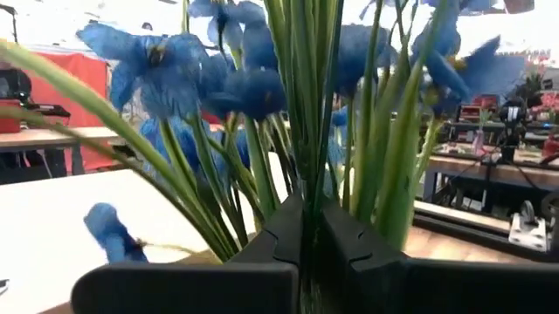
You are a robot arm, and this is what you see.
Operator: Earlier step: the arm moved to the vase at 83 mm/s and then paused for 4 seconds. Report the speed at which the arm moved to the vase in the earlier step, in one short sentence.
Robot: The arm moved to the vase at 83 mm/s.
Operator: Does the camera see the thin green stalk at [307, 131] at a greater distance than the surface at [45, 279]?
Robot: No
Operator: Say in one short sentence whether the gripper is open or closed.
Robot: The gripper is closed, or nearly so, around the stems.
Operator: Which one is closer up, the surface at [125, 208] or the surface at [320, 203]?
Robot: surface at [320, 203]
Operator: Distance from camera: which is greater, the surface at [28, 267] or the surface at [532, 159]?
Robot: surface at [532, 159]
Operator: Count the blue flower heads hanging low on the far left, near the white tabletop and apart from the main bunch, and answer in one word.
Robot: One
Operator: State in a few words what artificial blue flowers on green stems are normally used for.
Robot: Decorating a room or table.
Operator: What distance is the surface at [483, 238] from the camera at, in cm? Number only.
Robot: 53.3
